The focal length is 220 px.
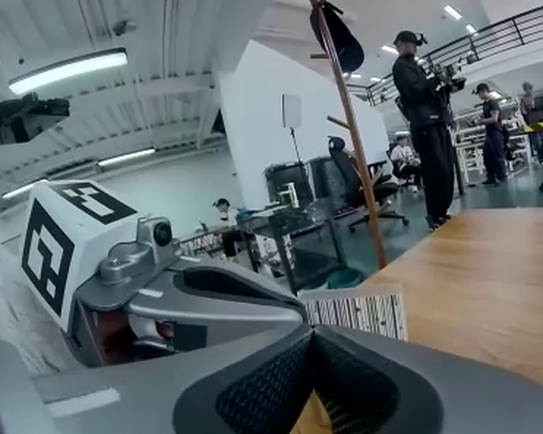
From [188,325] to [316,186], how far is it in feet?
11.16

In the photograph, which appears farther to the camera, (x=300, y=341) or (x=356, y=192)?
(x=356, y=192)

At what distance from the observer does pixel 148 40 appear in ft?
6.27

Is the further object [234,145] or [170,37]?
[234,145]

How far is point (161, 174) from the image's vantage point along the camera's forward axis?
177.12 inches

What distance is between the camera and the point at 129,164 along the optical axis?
14.432ft

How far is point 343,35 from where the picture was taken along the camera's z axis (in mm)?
654

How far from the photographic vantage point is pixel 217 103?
3.46 metres

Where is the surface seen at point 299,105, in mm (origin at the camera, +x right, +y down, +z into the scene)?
(313, -1399, 2586)

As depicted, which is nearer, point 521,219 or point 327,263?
point 521,219

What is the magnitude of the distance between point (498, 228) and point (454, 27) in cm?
657.8

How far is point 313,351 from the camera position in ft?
0.31

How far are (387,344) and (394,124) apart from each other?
627.8 centimetres

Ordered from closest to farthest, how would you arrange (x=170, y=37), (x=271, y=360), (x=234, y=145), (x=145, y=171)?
(x=271, y=360)
(x=170, y=37)
(x=234, y=145)
(x=145, y=171)

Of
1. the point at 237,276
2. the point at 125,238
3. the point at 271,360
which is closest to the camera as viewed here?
the point at 271,360

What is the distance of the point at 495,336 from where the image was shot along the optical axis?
0.17 meters

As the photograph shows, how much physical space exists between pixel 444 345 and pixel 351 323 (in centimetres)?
16.2

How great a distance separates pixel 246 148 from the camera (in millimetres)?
2921

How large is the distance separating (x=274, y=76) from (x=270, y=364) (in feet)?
12.37

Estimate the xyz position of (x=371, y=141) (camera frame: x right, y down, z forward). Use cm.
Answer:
(200.1, -158.1, 407.4)

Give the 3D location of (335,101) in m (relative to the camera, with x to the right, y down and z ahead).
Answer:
(1.159, -2.211, 3.772)

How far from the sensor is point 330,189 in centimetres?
338.1

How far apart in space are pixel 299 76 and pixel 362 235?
2912mm
